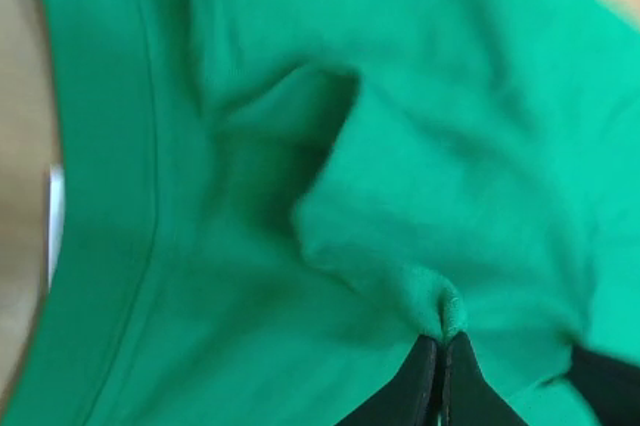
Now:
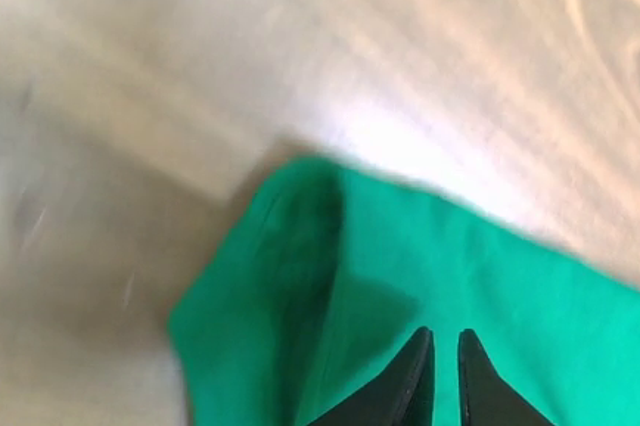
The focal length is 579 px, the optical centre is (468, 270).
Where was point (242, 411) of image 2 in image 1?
[83, 40]
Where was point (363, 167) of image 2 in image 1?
out of view
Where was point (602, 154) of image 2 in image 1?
out of view
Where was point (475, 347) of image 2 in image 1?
on the gripper
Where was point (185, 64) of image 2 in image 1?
out of view
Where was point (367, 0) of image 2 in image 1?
out of view
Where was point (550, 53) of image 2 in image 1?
out of view
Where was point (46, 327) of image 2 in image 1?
out of view
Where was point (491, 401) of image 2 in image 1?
on the gripper
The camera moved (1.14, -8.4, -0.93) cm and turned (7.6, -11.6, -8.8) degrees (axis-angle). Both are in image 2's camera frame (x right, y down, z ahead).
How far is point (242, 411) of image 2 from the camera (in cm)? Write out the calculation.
Match in image 1: (83, 40)
Lens distortion: small
With the camera's turn undone = (83, 40) rotated by (-7.6, 11.6, 8.8) degrees = (273, 102)
Disparity in y = 102 - 411 = -309 px
Pixels from centre = 102 - 270 = -168 px
Depth = (focal length × move down - pixels from centre × move ahead) / disparity = (579 × (-8.4) - (-168) × (-0.93)) / (-309) = (-4863.6 - 156.24) / (-309) = -5019.84 / (-309) = 16.2 cm
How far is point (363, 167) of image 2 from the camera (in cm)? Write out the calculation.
Match in image 1: out of view, so can't triangulate
Depth ≈ 15.7 cm
